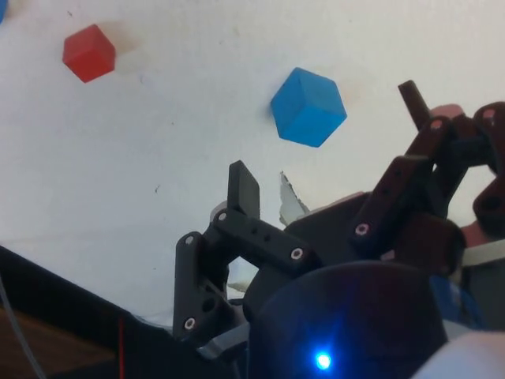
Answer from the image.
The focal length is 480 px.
Planning a pinch grasp on the blue cube at <308, 107>: how wide is it, in cm? Leave out the unit.
Answer: 6.8
Planning a pinch grasp on the small red block at <89, 53>: how wide is it, in cm? Leave out the unit.
Answer: 4.3
Tell me the distance from the viewpoint to the small red block at <89, 53>. Measure in cm. Leave out the unit.
Answer: 37.9
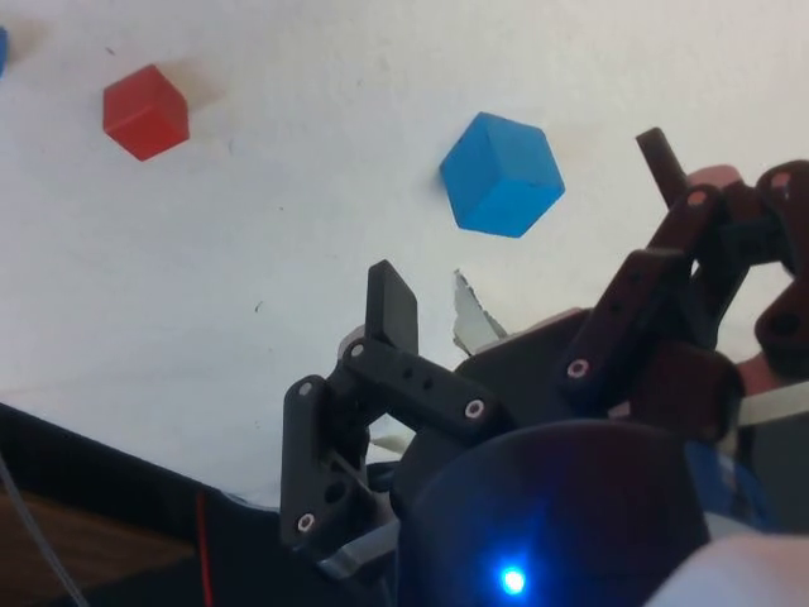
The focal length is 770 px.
Planning a pinch grasp on the small red cube at <147, 111>: how wide is it, in cm? Leave out the unit.
Answer: 4.4
Planning a pinch grasp on the big blue cube at <501, 172>: how wide is it, in cm? Leave out the unit.
Answer: 7.8
Tell me the distance from the viewpoint to the big blue cube at <501, 172>. Measure in cm. Leave out the unit.
Answer: 43.3
